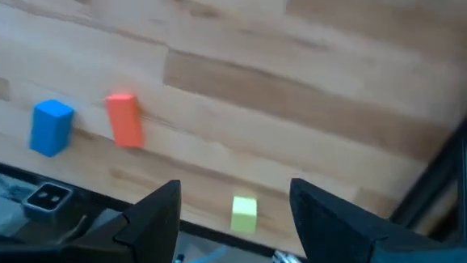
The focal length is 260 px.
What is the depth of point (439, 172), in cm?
27.7
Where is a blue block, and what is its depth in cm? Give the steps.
Location: (52, 114)
Opposite edges: (47, 155), (55, 99)
Span in the image = √((55 - 47)² + (155 - 99)²) = 57 px
Physical span ≈ 6.9 cm
Distance = focal length · physical span / span in the image = 260 · 6.9 / 57 = 31.5 cm
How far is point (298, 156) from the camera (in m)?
0.30
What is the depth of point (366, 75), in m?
0.26
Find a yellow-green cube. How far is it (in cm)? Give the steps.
Location: (243, 224)
Opposite edges: (242, 231), (246, 197)
Span in the image = √((246 - 242)² + (231 - 197)²) = 34 px
Physical span ≈ 4.2 cm
Distance = focal length · physical span / span in the image = 260 · 4.2 / 34 = 32.1 cm
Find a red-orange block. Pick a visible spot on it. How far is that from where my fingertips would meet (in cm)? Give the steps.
Where the fingertips would meet: pixel (237, 189), depth ≈ 10.9 cm
Red-orange block: pixel (121, 103), depth ≈ 29.2 cm
Forward = object depth - fingertip depth = 29.2 - 10.9 = 18.3 cm
Right of the fingertips ≈ -11.2 cm
Down from the fingertips ≈ -6.5 cm
Straight-line distance = √(forward² + right² + down²) = √(18.3² + (-11.2)² + (-6.5)²) = 22.4 cm
